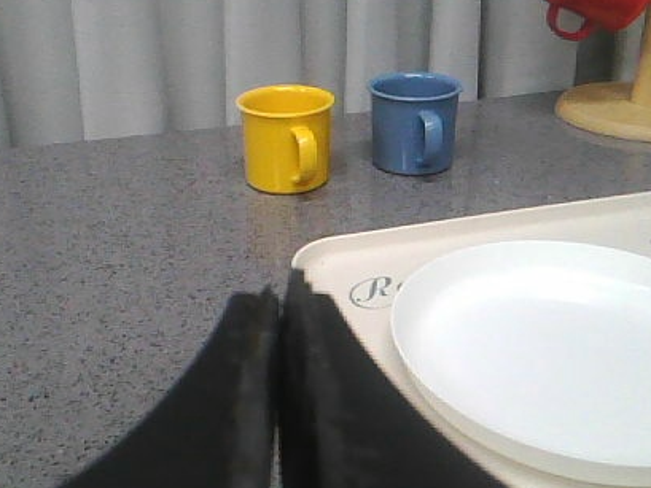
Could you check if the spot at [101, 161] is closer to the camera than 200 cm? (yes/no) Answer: yes
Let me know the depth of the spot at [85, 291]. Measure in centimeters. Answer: 48.3 cm
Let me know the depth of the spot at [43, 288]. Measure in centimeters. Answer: 48.7 cm
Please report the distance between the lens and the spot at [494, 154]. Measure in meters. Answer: 0.687 m
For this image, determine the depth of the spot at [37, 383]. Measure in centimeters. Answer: 40.2 cm
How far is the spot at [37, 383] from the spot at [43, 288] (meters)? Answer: 0.100 m
